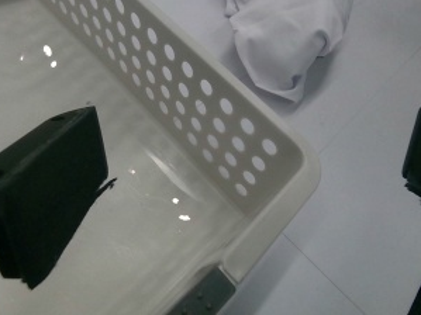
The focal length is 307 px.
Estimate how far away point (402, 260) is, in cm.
21.0
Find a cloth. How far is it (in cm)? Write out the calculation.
Pixel: (296, 25)
Endpoints: (234, 40), (340, 40)
Span in pixels = 340 - 234 = 106 px
Real span ~ 8.4 cm
Distance = focal length * real span / span in pixels = 307 * 8.4 / 106 = 24.3 cm
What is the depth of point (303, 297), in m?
0.18
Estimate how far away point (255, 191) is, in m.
0.18
